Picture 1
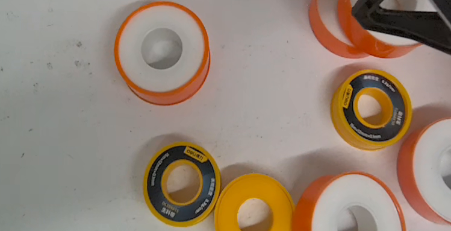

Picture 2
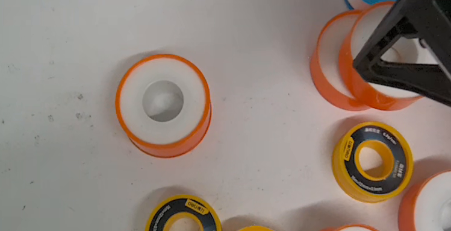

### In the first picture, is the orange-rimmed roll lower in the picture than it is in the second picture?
no

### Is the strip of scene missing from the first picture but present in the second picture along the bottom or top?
top

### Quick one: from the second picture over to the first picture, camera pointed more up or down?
down

